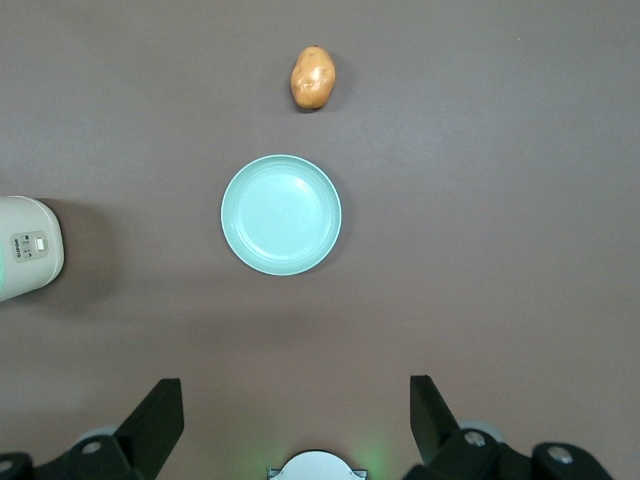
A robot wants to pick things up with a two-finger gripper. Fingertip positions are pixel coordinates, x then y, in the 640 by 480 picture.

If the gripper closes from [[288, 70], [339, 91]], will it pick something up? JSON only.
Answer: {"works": true}

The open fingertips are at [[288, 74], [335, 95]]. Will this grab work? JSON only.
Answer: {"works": true}

